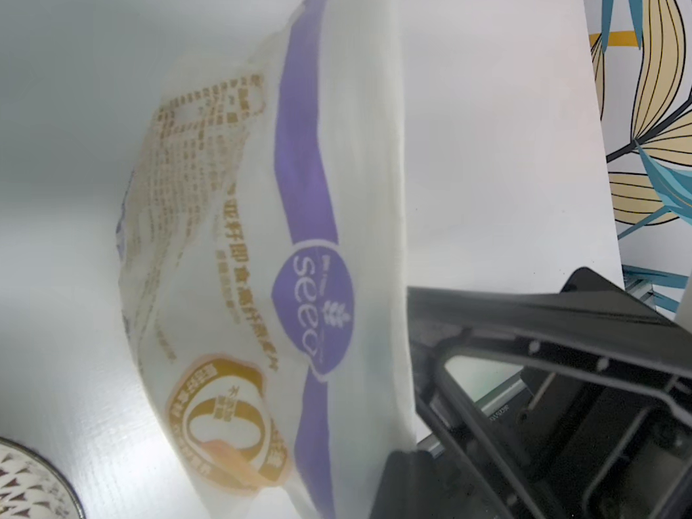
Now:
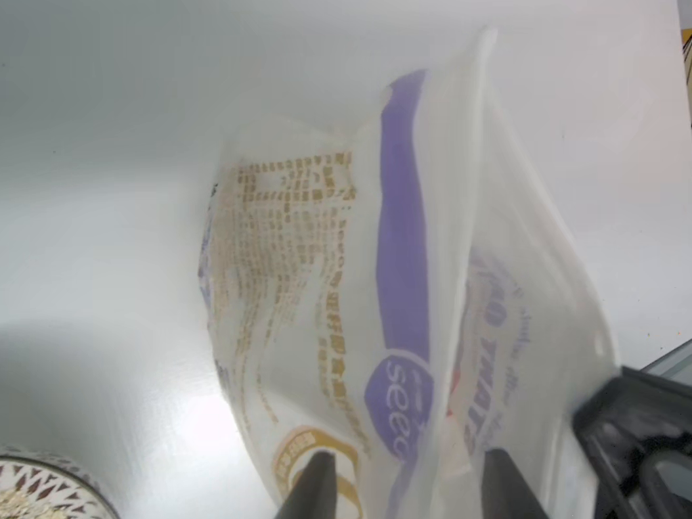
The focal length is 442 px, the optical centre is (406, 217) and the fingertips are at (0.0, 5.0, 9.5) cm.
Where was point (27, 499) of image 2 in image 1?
out of view
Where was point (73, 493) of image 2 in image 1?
[11, 479]
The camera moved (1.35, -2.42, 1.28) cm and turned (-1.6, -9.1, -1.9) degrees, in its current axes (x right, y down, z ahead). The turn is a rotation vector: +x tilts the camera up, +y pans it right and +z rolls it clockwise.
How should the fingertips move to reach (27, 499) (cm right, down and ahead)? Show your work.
Same point in image 1: out of view, so can't triangulate
Estimated depth ≈ 19.9 cm
Right of the camera ≈ -17.2 cm
Down from the camera ≈ 11.9 cm
From the fingertips = (right, down, depth) − fingertips = (-17.2, 11.9, 19.9) − (0.0, 5.0, 9.5) = (-17.2, 6.9, 10.4) cm
If I closed now, would that point be between the fingertips? no
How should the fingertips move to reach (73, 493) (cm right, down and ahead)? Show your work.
Same point in image 1: (11, 479)
Lens distortion: small
Without the rotation = (11, 479) rotated by (1.6, 9.1, 1.9) degrees = (120, 424)
Shift in y = 424 − 493 = -69 px
Pixels from centre = 424 − 217 = 207 px
Depth = (focal length × move down − pixels from centre × move ahead) ÷ shift = (442 × (-2.42) − 207 × 1.28) ÷ (-69) = (-1069.64 − 264.96) ÷ (-69) = -1334.6 ÷ (-69) = 19.3 cm
Right of the camera ≈ -14.6 cm
Down from the camera ≈ 11.2 cm
From the fingertips = (right, down, depth) − fingertips = (-14.6, 11.2, 19.3) − (0.0, 5.0, 9.5) = (-14.6, 6.2, 9.8) cm
If I closed now, would that point be between the fingertips? no
